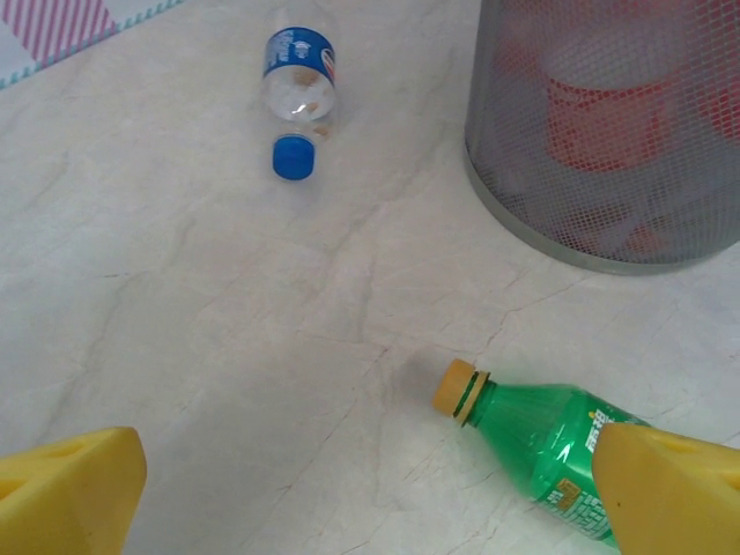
Find the depth of the point at (x=501, y=288). Answer in millimetres. Just the number.

300

Find the depth of the point at (x=365, y=112). Answer in millimetres. Just the number.

381

Find the depth of the point at (x=444, y=245). Answer in millimetres. Just the number.

317

Find the depth of the point at (x=280, y=359). Answer in millimetres. Just the number.

285

Find the depth of the point at (x=416, y=141). Answer in millimetres. Just the number.

364

